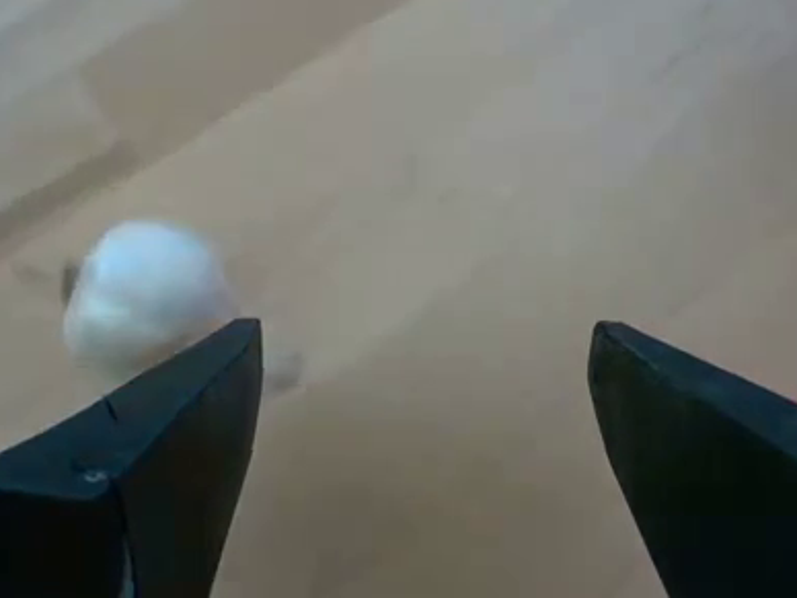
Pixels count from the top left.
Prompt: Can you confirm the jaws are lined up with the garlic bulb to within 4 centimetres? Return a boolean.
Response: false

